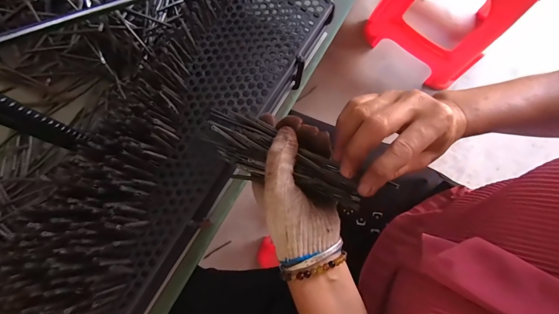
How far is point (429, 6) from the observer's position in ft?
4.01

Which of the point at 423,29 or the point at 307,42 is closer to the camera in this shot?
the point at 307,42

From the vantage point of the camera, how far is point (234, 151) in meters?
0.29

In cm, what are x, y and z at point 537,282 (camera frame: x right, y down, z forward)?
(16.9, 8.2, 19.6)

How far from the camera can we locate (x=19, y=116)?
8.92 inches

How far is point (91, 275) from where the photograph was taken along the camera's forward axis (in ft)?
0.83

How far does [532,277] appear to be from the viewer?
0.653ft

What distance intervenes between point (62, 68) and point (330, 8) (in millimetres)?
379

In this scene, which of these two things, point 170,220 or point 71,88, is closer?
point 170,220

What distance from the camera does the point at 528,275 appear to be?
201 millimetres

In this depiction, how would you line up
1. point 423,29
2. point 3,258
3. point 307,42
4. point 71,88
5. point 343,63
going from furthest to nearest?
1. point 423,29
2. point 343,63
3. point 71,88
4. point 307,42
5. point 3,258

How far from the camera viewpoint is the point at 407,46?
1017 millimetres

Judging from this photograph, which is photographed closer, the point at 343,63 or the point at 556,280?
the point at 556,280

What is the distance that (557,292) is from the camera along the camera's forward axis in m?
0.19

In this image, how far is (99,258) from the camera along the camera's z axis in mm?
251

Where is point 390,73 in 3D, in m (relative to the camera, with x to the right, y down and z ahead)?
(0.418, -0.318, 1.114)

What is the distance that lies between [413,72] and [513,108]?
0.88 metres

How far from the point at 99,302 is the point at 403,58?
1.11m

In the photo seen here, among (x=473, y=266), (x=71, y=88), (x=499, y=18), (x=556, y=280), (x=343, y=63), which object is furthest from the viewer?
(x=343, y=63)

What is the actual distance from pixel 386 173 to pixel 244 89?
18.4 centimetres

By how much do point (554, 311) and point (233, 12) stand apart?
0.39 meters

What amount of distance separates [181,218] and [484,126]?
1.007 ft

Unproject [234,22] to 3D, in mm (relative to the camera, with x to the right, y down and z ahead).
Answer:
(-55, -163, 349)
